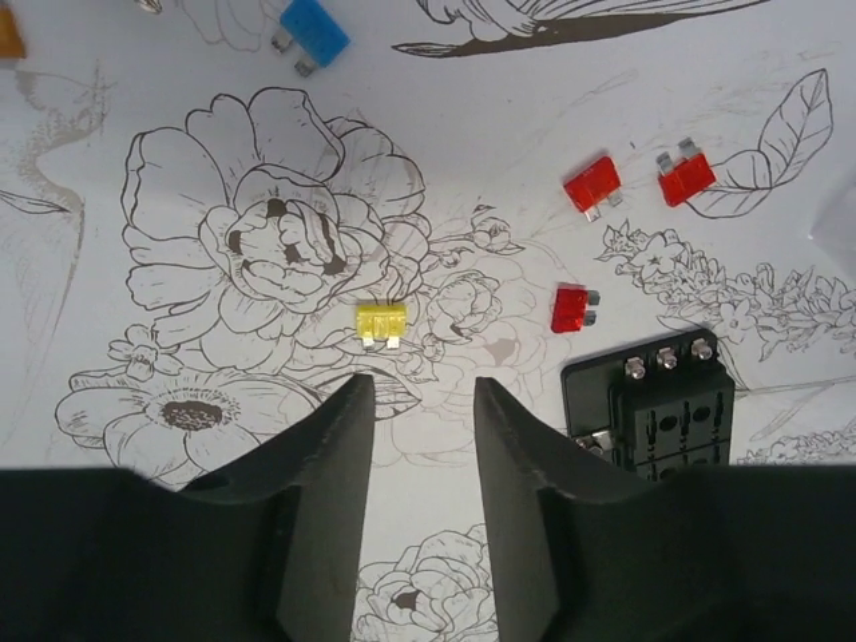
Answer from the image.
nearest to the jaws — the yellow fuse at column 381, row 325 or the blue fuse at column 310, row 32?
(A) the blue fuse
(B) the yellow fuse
B
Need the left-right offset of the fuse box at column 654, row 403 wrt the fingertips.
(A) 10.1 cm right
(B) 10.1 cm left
A
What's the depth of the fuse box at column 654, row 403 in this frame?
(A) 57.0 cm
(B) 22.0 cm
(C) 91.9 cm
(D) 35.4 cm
B
